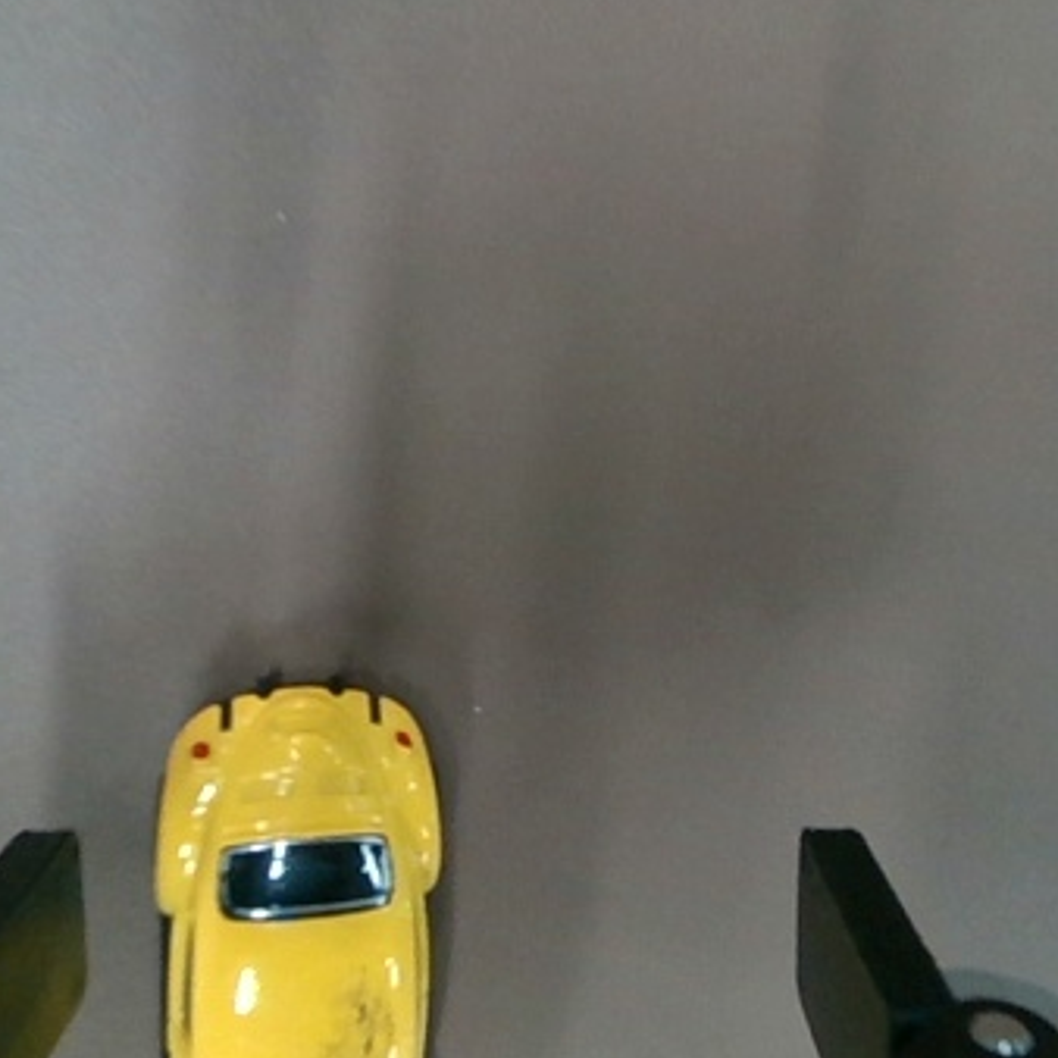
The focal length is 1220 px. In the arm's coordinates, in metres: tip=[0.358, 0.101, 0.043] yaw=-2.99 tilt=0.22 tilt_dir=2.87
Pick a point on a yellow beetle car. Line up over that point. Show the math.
Yellow beetle car: pixel (298, 827)
Spot straight below the gripper: (409, 721)
Gap right in the picture ≈ -0.019 m
Gap up in the picture ≈ -0.007 m
Picture right, in the arm's axes = (cos(yaw), sin(yaw)) = (cos(-2.99), sin(-2.99)) = (-0.989, -0.151)
Picture up, in the arm's axes = (-sin(yaw), cos(yaw)) = (0.151, -0.989)
Move = gap right × picture right + gap up × picture up = -0.019 × (-0.989, -0.151) + (-0.007) × (0.151, -0.989) = (0.018, 0.010) m
New position = tip + move = (0.358, 0.101) + (0.018, 0.010) = (0.376, 0.111) m
Length of the move = √(0.018² + 0.010²) = 0.021 m
Lined up already (within 0.02 m)? 0.021 ≥ 0.02, so no
